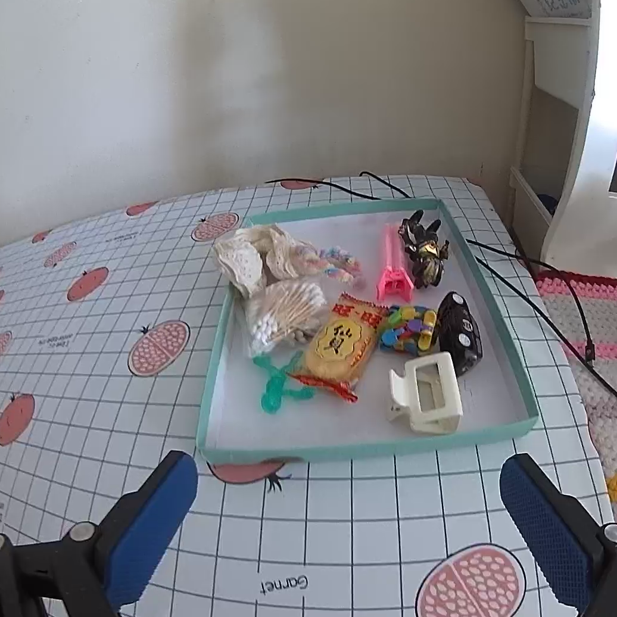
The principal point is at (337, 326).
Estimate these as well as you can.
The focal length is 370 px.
<question>Output the position of the black toy car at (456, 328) relative to the camera: x, y, z in centimeters, axes x forward, y left, z up.</question>
<answer>(26.8, -8.3, 1.4)</answer>
